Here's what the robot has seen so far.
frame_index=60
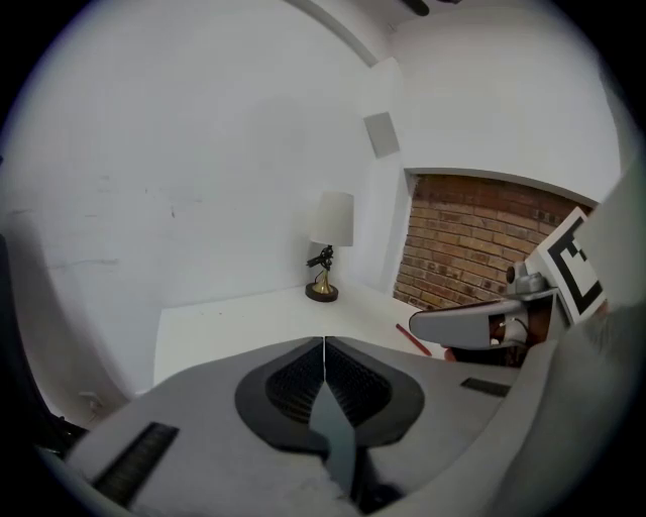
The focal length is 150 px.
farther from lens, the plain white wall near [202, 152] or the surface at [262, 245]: The surface at [262, 245].
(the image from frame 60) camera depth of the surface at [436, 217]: 74.8 cm.
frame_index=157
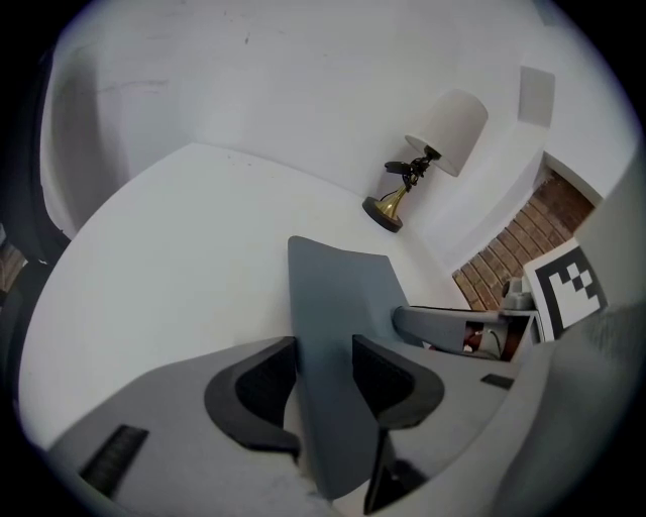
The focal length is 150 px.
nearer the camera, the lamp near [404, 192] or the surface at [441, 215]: The lamp near [404, 192].
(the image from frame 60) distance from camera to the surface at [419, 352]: 32.2 cm.
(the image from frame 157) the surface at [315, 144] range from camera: 32.9 cm.
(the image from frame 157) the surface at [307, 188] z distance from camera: 31.4 cm.
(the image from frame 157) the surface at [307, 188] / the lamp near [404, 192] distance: 25.4 cm.
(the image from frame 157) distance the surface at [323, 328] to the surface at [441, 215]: 74.6 cm.
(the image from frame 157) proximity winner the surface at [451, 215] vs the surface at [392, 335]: The surface at [392, 335].
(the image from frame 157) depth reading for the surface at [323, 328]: 11.2 cm.
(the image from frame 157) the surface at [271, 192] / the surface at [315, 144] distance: 20.8 cm.
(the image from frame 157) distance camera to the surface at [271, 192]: 23.8 cm.
